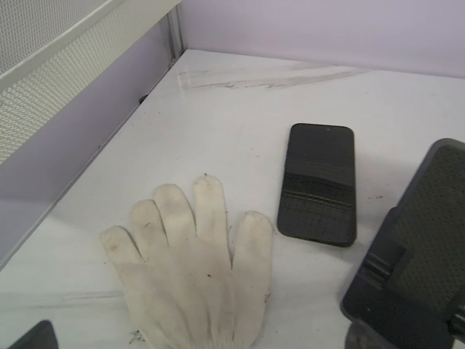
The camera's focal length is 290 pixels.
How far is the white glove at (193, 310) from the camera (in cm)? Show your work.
True size ≈ 11.4 cm
Edges: (138, 330), (270, 285)
Size in pixels = √((270 − 138)² + (330 − 285)²) = 139 px
Depth = focal length × true size ÷ size in pixels = 290 × 11.4 ÷ 139 = 23.8 cm
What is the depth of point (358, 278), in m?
0.236
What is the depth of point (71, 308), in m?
0.260
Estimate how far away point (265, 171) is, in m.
0.330
